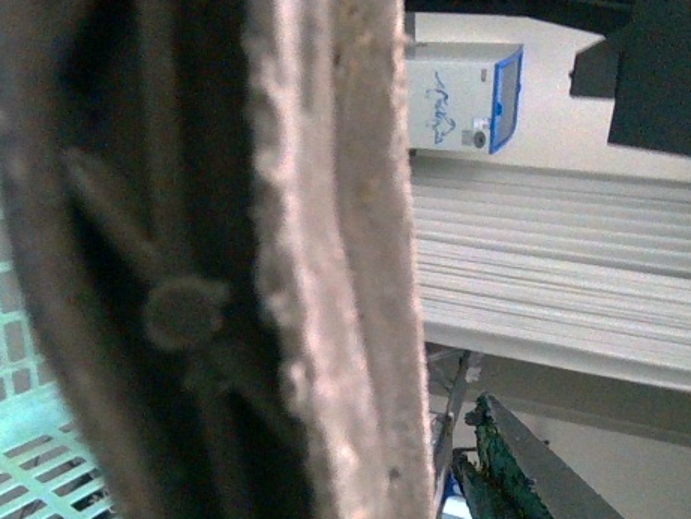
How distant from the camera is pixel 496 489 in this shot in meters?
0.083

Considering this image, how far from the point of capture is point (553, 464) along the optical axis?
79 mm

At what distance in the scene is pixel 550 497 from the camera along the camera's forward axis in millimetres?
74

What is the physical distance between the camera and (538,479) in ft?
0.250

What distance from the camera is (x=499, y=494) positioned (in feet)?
0.269

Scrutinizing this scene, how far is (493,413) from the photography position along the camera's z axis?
0.299ft
